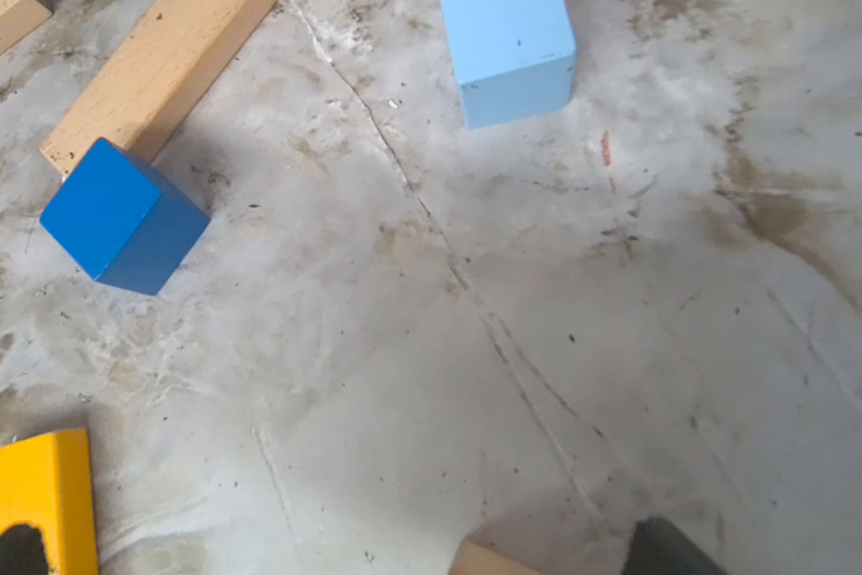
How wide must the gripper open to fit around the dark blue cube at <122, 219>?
0.040 m

